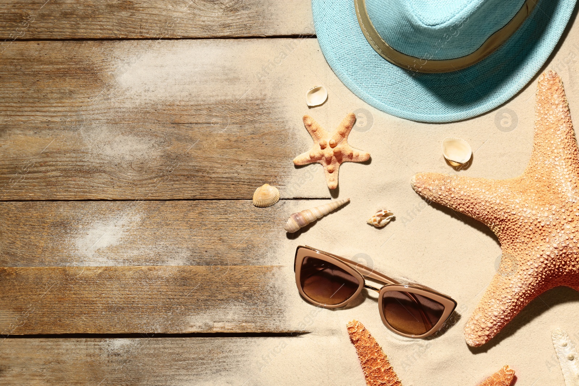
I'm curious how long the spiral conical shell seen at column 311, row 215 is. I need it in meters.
0.063 meters
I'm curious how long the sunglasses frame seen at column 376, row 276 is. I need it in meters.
0.142 meters
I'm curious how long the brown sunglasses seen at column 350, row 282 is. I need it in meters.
0.142 meters
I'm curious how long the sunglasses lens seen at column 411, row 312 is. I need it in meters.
0.051 meters
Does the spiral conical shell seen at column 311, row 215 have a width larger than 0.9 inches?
no
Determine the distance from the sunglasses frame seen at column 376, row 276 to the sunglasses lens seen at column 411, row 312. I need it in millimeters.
41 millimeters
